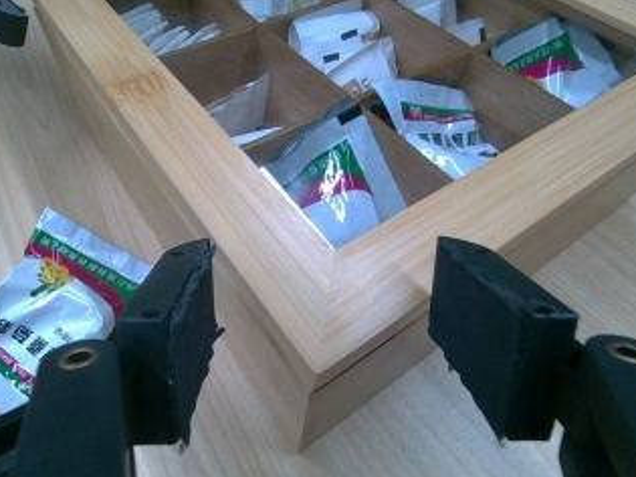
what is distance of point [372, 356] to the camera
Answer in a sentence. I'd estimate 12.2 centimeters.
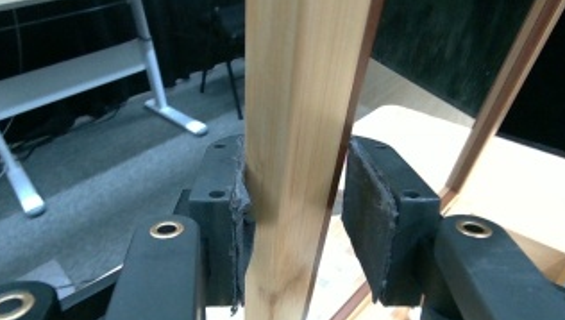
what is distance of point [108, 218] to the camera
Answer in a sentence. I'd estimate 139.5 centimeters.
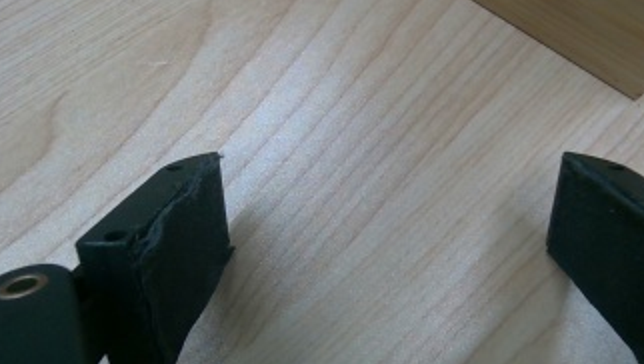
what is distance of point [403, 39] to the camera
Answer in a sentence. I'd estimate 12.4 centimeters.
